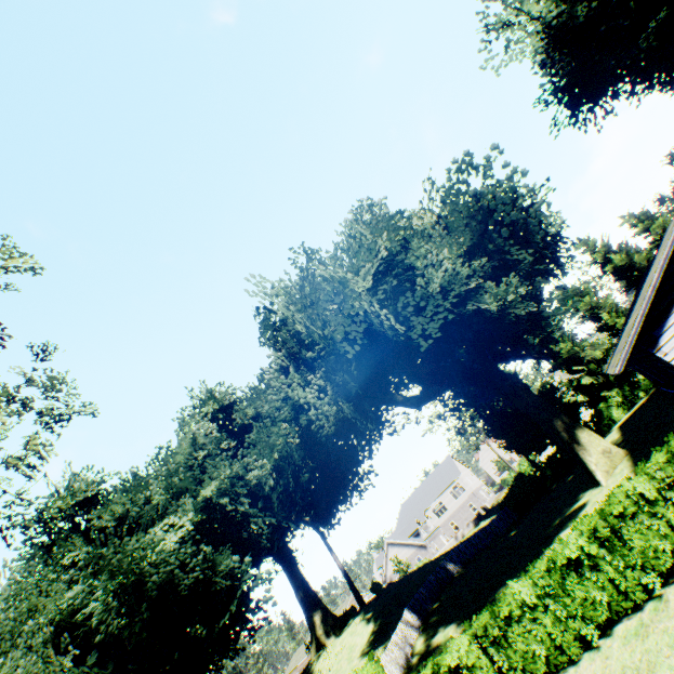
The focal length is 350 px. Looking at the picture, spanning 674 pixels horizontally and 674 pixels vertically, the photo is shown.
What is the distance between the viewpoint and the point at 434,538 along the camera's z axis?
61.1m

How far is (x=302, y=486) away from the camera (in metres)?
36.6

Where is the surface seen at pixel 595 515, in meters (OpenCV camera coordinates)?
(6.63, 4.58, 8.93)

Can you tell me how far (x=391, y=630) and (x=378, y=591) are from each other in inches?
504

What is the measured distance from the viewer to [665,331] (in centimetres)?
1206

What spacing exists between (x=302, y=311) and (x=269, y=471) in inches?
977

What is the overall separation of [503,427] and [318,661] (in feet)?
101

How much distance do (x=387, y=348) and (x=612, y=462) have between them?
14.4m

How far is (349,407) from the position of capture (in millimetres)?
20906

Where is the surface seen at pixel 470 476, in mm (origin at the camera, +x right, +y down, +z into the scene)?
(26882, 28284, 70315)

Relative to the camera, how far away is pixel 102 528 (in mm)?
26704

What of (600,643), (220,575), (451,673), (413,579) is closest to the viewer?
(600,643)

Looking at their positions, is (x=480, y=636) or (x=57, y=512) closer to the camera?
(x=480, y=636)

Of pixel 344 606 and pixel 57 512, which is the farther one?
pixel 344 606

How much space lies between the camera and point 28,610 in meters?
22.7

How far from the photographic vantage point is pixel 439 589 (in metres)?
26.3

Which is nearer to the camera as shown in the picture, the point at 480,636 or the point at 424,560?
the point at 480,636

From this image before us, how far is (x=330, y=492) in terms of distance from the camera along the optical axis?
37.9 metres

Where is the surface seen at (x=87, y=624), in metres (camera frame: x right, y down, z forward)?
(-16.17, 18.60, 22.20)

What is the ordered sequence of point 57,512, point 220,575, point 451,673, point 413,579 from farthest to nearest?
point 413,579
point 57,512
point 220,575
point 451,673

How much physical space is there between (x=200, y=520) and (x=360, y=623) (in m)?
17.9

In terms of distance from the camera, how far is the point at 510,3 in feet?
59.9

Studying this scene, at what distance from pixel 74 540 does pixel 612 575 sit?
32872mm
